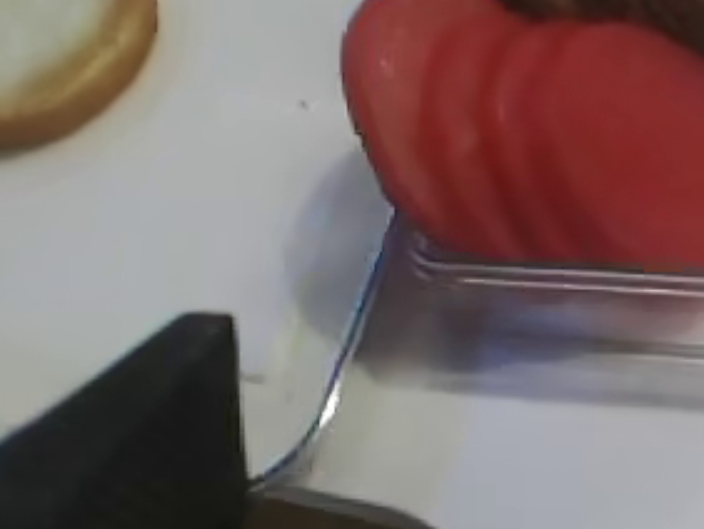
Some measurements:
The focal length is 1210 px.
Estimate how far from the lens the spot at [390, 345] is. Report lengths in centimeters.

The depth is 36.3 centimeters.

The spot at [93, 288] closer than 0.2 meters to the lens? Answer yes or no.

no

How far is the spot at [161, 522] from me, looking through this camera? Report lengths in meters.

I'd estimate 0.103 meters.

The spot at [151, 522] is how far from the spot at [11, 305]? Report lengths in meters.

The distance is about 0.313 meters.

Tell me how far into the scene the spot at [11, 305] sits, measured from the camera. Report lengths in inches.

Roughly 15.8 inches.

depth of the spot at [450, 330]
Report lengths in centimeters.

Roughly 36.0 centimeters.

